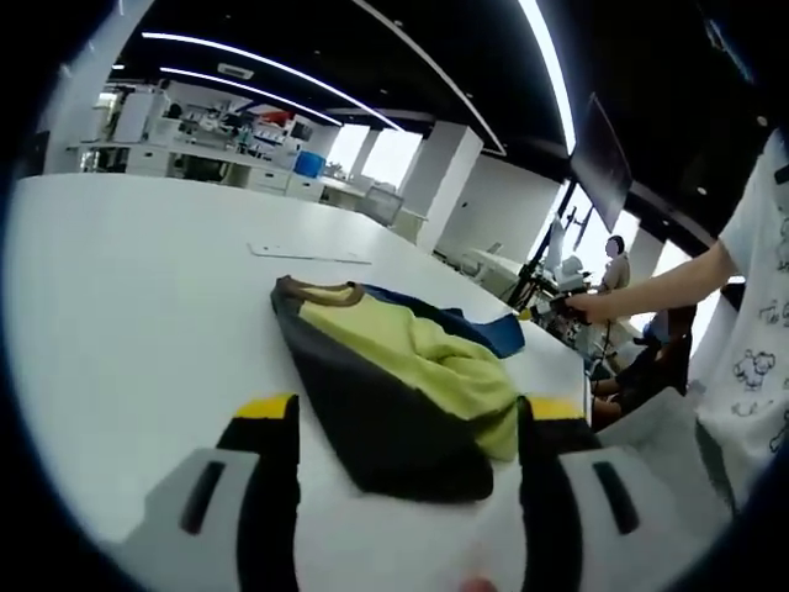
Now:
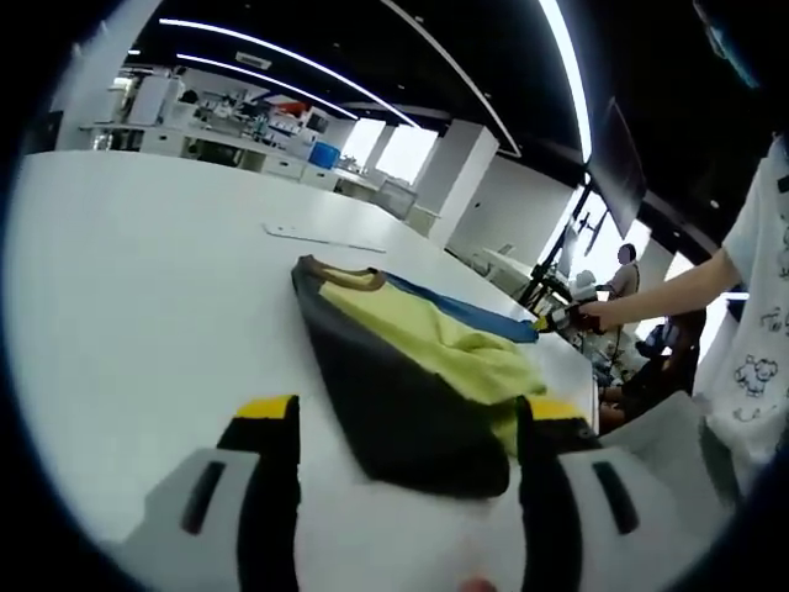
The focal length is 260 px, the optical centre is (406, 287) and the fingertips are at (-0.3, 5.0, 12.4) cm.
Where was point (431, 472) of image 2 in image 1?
[418, 483]
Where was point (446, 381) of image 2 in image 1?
[427, 396]
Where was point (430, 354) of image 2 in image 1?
[411, 369]
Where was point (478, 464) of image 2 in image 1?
[462, 473]
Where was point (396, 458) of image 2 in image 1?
[384, 465]
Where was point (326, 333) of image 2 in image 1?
[306, 353]
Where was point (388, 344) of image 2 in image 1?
[368, 361]
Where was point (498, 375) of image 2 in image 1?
[474, 389]
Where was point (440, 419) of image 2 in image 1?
[422, 432]
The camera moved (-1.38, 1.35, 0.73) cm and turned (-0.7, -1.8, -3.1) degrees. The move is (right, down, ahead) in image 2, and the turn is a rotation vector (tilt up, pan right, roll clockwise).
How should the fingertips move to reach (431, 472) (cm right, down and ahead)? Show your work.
Match in image 1: (418, 483)
Lens distortion: too large to triangulate
Depth ≈ 14.8 cm
Right of the camera ≈ 1.8 cm
Down from the camera ≈ 13.0 cm
Offset = (right, down, depth) − fingertips = (1.8, 13.0, 14.8) − (-0.3, 5.0, 12.4) = (2.1, 8.0, 2.4) cm
Would closing now pinch that exact spot? no
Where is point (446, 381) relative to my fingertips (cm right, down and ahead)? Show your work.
Match in image 1: (427, 396)
Lens distortion: small
Without the rotation = (427, 396) rotated by (0.7, 1.8, 3.1) degrees = (429, 394)
Shift in x = 429 − 446 = -17 px
Pixels from centre = 429 − 406 = 23 px
Depth = (focal length × move right − pixels from centre × move ahead) / shift = (260 × (-1.38) − 23 × 0.73) / (-17) = (-358.8 − 16.79) / (-17) = -375.59 / (-17) = 22.1 cm
Right of the camera ≈ 3.7 cm
Down from the camera ≈ 8.5 cm
Offset = (right, down, depth) − fingertips = (3.7, 8.5, 22.1) − (-0.3, 5.0, 12.4) = (4.0, 3.5, 9.7) cm
Would closing now pinch that exact spot? no
